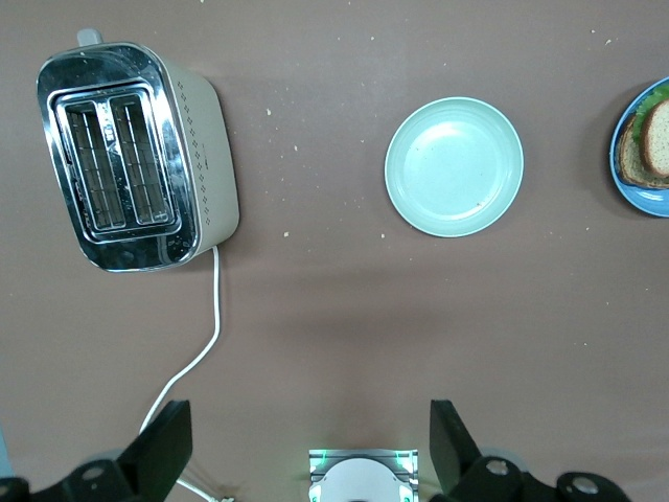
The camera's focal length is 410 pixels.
How far do I shift left or right to line up with the toaster, in cm?
22.3 left
how far till the fingertips are even with the toaster
Give it in cm. Just the number.
31.1
Up or down from the gripper's aim in the wrist cam: how far to the toaster, in cm?
18.6 up
